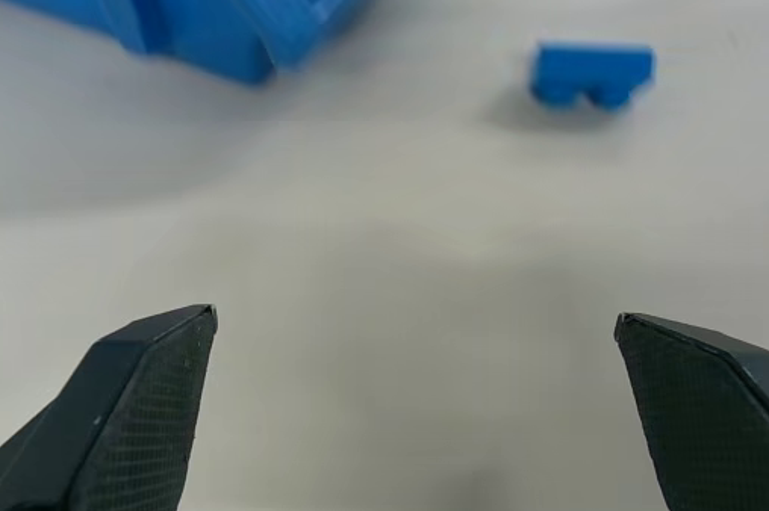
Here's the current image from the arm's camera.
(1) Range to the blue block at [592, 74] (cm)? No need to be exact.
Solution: 16
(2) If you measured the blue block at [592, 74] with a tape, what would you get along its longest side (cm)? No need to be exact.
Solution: 3
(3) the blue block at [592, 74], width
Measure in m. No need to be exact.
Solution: 0.02
